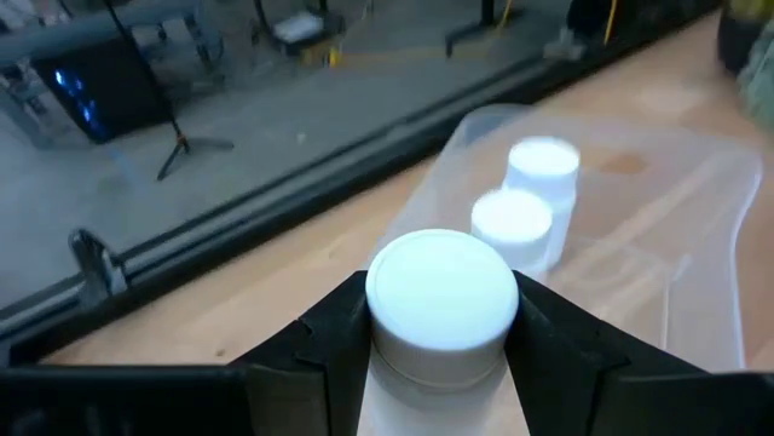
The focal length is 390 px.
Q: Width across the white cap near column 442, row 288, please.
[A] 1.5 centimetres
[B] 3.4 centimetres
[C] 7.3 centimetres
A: B
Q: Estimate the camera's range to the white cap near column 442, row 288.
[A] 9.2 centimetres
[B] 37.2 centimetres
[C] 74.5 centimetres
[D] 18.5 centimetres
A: A
